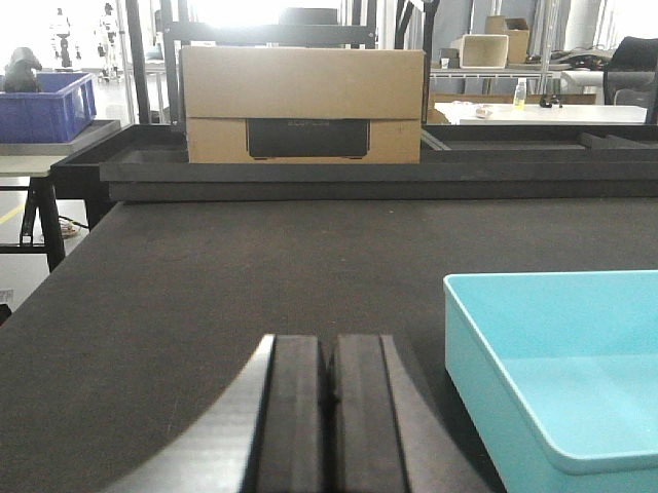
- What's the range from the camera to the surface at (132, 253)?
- I'd say 80.2 cm.
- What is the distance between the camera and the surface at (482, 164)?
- I'd estimate 103.2 cm.
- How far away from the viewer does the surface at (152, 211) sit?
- About 96.8 cm from the camera.
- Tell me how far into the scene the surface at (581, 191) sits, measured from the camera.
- Around 106.7 cm.
